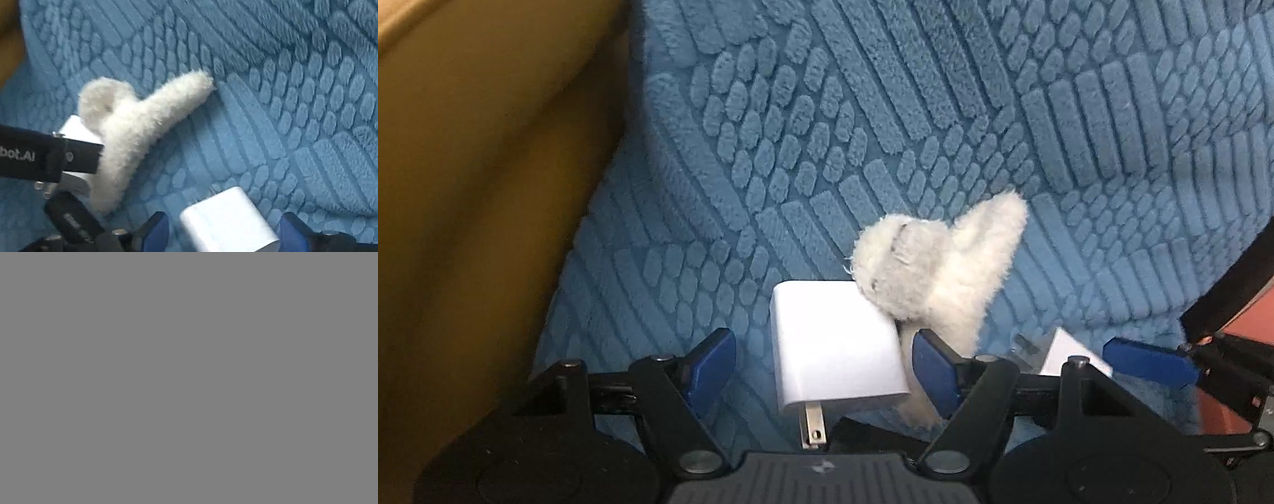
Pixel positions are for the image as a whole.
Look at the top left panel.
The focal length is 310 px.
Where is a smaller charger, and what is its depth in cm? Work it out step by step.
Position in the image: (230, 235)
Edges: (195, 251), (262, 216)
Apparent size = √((262 − 195)² + (251 − 216)²) = 76 px
Real size ≈ 4.2 cm
Depth = focal length × real size ÷ apparent size = 310 × 4.2 ÷ 76 = 17.1 cm
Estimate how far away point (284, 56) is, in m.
0.168
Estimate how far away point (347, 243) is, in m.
0.085
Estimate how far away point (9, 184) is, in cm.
20.2
